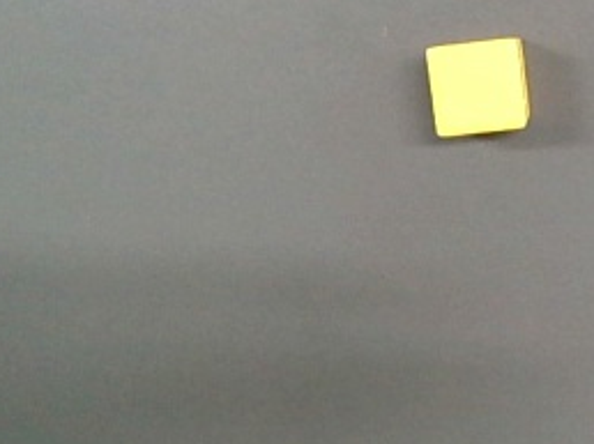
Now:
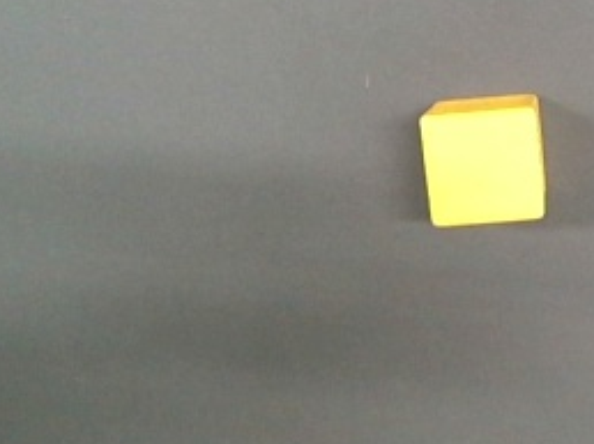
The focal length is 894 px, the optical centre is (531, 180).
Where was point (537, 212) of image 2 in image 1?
[523, 124]
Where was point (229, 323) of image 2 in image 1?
[273, 236]
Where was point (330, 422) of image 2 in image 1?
[357, 319]
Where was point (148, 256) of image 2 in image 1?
[207, 182]
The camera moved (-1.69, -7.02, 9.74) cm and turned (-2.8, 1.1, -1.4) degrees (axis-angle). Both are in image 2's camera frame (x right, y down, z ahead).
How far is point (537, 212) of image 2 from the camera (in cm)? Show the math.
Same point in image 1: (523, 124)
Lens distortion: small
Without the rotation = (523, 124) rotated by (2.8, -1.1, 1.4) degrees = (508, 80)
Disparity in y = 80 - 212 = -132 px
Pixels from centre = 80 - 180 = -100 px
Depth = (focal length * move down - pixels from centre * move ahead) / disparity = (894 * (-7.02) - (-100) * 9.74) / (-132) = (-6275.88 - (-974)) / (-132) = -5301.88 / (-132) = 40.2 cm
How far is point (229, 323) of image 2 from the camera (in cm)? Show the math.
Same point in image 1: (273, 236)
Lens distortion: small
Without the rotation = (273, 236) rotated by (2.8, -1.1, 1.4) degrees = (254, 186)
Disparity in y = 186 - 323 = -137 px
Pixels from centre = 186 - 180 = 6 px
Depth = (focal length * move down - pixels from centre * move ahead) / disparity = (894 * (-7.02) - 6 * 9.74) / (-137) = (-6275.88 - 58.44) / (-137) = -6334.32 / (-137) = 46.2 cm
